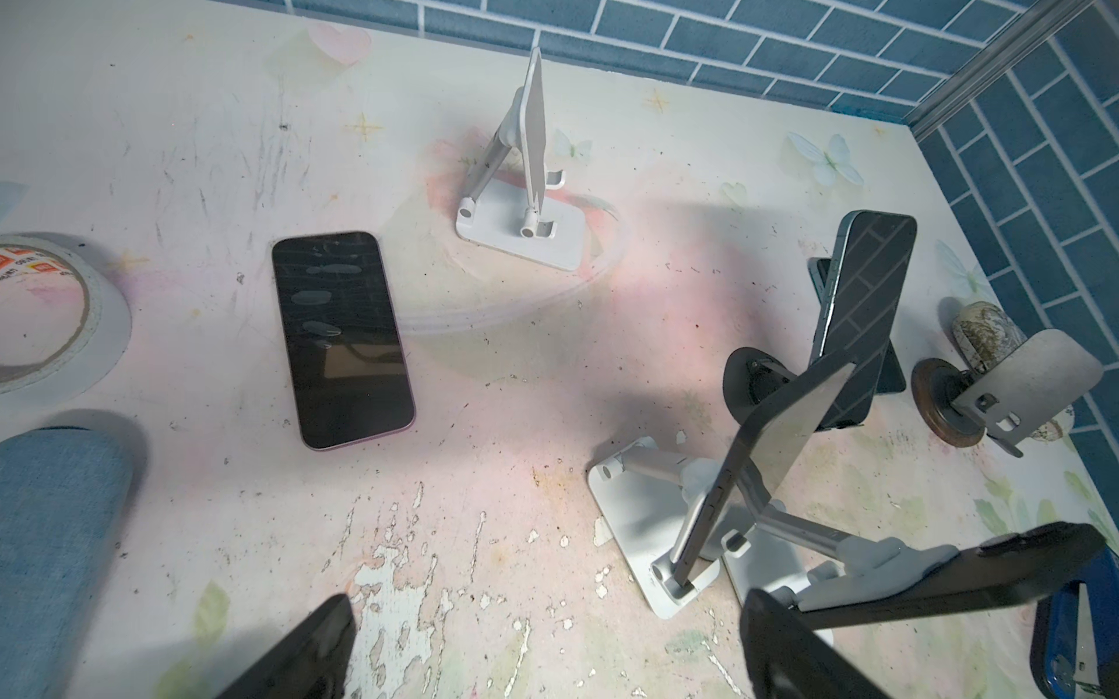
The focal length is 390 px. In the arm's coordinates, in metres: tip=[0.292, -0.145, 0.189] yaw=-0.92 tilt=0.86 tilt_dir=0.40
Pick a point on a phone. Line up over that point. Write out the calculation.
Phone: at (351, 387)
Where the gripper would land: (461, 567)
Error right in the picture ≈ -0.082 m
Error up in the picture ≈ 0.107 m
Picture right, in the arm's axes = (cos(yaw), sin(yaw)) = (cos(-0.92), sin(-0.92)) = (0.606, -0.796)
Picture up, in the arm's axes = (-sin(yaw), cos(yaw)) = (0.796, 0.606)
Move = error right * picture right + error up * picture up = -0.082 * (0.606, -0.796) + 0.107 * (0.796, 0.606) = (0.035, 0.130) m
Goal = tip + move = (0.292, -0.145) + (0.035, 0.130) = (0.327, -0.015) m
Length of the move = sqrt(0.035^2 + 0.130^2) = 0.135 m
Lined up before the move (within 0.02 m)? 0.135 >= 0.02, so no
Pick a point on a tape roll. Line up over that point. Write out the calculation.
Tape roll: at (95, 343)
Where the gripper would land: (461, 567)
Error right in the picture ≈ -0.218 m
Error up in the picture ≈ 0.117 m
Picture right, in the arm's axes = (cos(yaw), sin(yaw)) = (cos(-0.92), sin(-0.92)) = (0.606, -0.796)
Picture up, in the arm's axes = (-sin(yaw), cos(yaw)) = (0.796, 0.606)
Move = error right * picture right + error up * picture up = -0.218 * (0.606, -0.796) + 0.117 * (0.796, 0.606) = (-0.039, 0.244) m
Goal = tip + move = (0.292, -0.145) + (-0.039, 0.244) = (0.253, 0.099) m
Length of the move = sqrt((-0.039)^2 + 0.244^2) = 0.247 m
Lined up before the move (within 0.02 m)? 0.247 >= 0.02, so no
